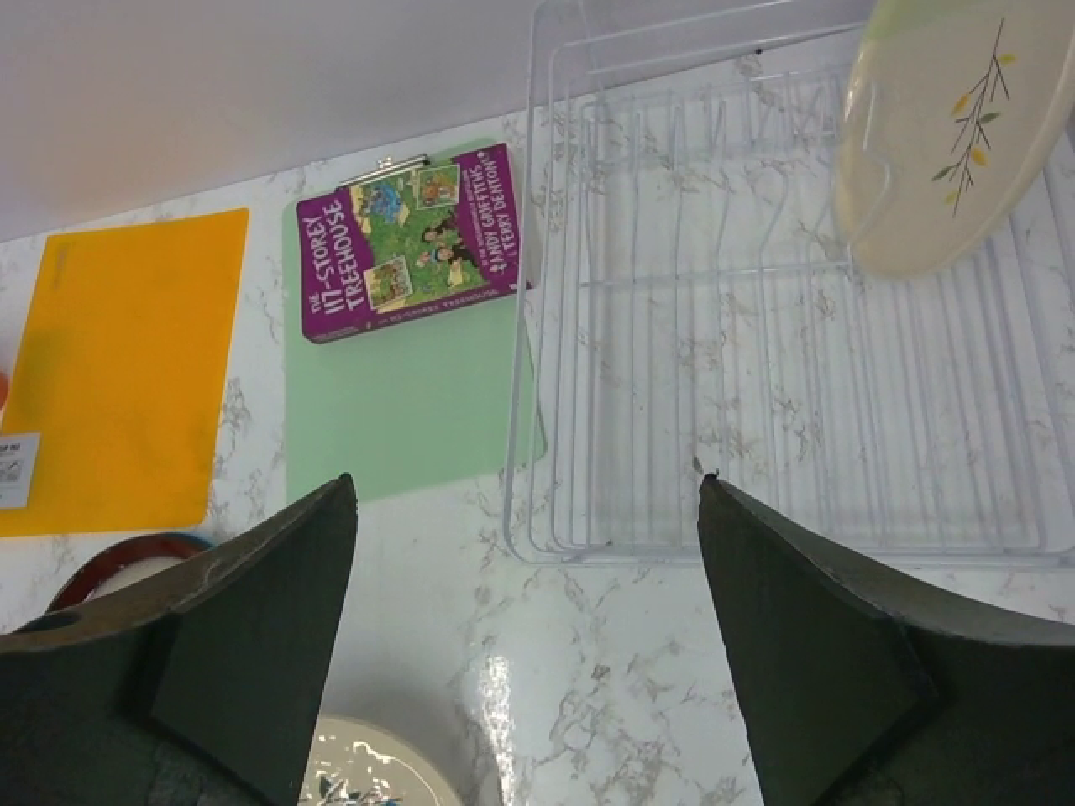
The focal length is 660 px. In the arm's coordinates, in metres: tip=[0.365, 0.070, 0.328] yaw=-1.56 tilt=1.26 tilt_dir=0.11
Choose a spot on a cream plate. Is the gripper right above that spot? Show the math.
Cream plate: pixel (941, 151)
Where the gripper would land: (667, 605)
Offset right in the image ≈ 0.180 m
Offset up in the image ≈ 0.223 m
Image right, in the arm's axes = (cos(yaw), sin(yaw)) = (cos(-1.56), sin(-1.56)) = (0.011, -1.000)
Image up, in the arm's axes = (-sin(yaw), cos(yaw)) = (1.000, 0.011)
Move = offset right × image right + offset up × image up = 0.180 × (0.011, -1.000) + 0.223 × (1.000, 0.011) = (0.225, -0.178) m
Goal = tip + move = (0.365, 0.070) + (0.225, -0.178) = (0.590, -0.108) m
Distance to move = √(0.225² + (-0.178)²) = 0.287 m
Lined up (within 0.02 m)? 0.287 ≥ 0.02, so no
